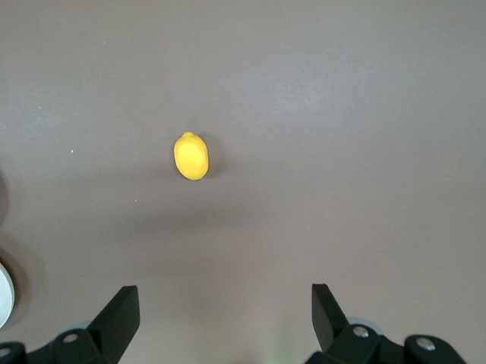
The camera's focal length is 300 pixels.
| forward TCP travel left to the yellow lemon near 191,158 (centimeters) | 38.0 |
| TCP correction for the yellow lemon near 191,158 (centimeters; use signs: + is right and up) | (-8.2, 6.0) |
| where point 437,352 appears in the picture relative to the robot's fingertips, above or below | below |
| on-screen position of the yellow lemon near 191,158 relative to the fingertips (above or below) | above |
